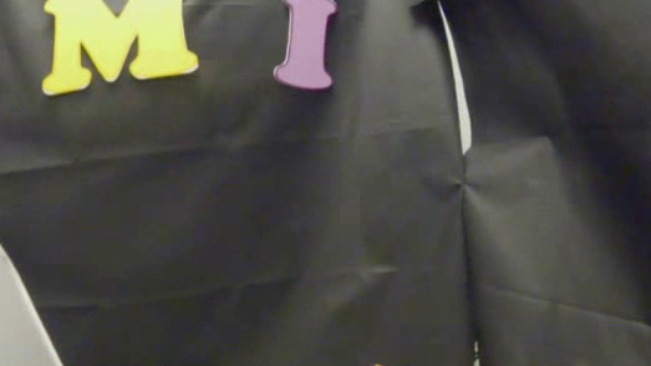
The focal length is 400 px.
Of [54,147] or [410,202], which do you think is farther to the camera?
[410,202]

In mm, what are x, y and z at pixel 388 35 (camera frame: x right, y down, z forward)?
(178, -451, 993)

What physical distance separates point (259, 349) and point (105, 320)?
17.56 inches

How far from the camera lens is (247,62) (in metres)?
0.965

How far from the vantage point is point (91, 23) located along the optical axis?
83.0cm

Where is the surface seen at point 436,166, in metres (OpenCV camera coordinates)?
(0.290, -0.054, 1.023)

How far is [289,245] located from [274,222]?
0.272 ft

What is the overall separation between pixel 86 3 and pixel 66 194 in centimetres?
59.6

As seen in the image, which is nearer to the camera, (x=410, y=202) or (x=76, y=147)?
(x=76, y=147)

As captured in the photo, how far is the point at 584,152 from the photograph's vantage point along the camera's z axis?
2.091 ft

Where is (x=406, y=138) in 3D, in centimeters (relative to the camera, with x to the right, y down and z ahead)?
(21.6, -13.6, 104.9)

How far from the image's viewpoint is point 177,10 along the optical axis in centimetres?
89.7

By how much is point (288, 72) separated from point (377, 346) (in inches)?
35.05

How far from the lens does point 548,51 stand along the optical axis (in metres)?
0.650

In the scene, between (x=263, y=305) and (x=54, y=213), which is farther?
(x=263, y=305)

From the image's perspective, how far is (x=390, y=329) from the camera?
3.413ft

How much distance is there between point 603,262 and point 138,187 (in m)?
1.034

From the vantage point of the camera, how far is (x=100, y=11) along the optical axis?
2.738 ft

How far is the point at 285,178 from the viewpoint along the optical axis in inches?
40.15

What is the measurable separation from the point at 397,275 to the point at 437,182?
0.306m

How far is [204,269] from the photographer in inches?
38.11
